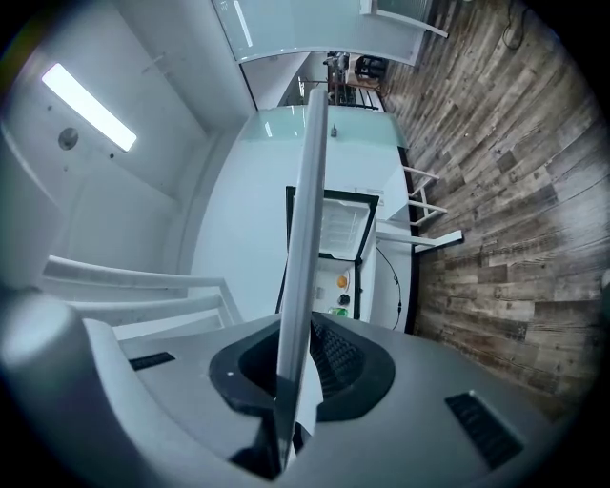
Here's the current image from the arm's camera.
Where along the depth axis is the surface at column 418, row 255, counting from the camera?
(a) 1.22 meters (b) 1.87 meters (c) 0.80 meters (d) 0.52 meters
(a)
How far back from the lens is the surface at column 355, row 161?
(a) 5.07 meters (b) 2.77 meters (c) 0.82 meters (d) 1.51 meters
(d)
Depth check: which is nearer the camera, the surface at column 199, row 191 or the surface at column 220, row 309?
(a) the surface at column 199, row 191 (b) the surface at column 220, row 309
(b)
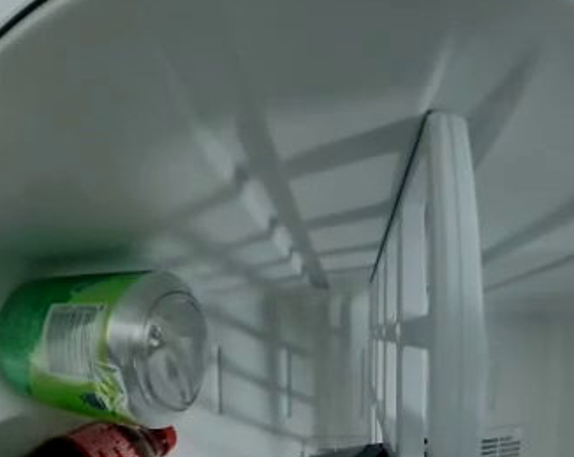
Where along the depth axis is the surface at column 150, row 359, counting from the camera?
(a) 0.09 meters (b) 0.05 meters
(a)
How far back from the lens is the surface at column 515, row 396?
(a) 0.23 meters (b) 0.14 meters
(b)
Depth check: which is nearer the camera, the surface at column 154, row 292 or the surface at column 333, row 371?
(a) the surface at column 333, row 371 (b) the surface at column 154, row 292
(b)
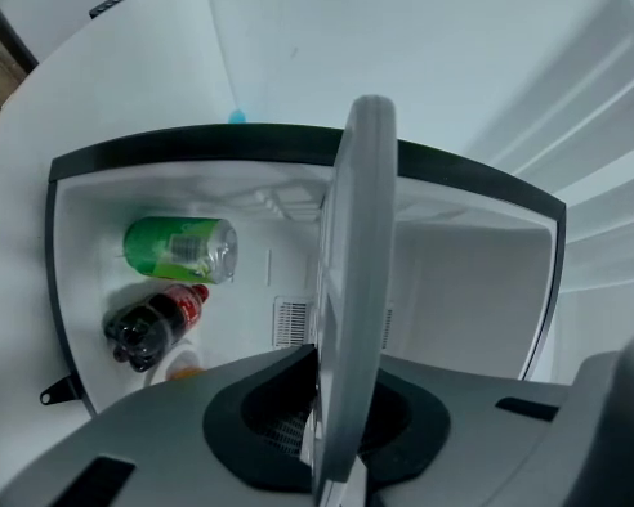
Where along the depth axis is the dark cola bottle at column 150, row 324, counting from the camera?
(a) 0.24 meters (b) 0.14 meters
(b)
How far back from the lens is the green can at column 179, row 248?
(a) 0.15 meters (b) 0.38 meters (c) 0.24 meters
(a)
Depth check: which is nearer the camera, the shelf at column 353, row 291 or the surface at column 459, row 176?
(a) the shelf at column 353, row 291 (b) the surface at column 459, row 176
(a)
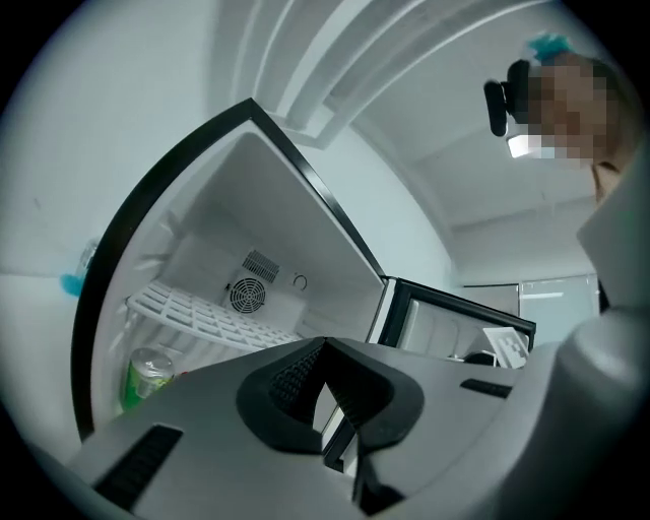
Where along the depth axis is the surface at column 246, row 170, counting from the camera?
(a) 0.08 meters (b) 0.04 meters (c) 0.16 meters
(c)
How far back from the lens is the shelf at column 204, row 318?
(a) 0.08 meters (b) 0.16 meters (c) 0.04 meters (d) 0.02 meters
(b)
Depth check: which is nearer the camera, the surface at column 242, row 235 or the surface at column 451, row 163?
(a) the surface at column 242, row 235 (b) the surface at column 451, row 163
(a)
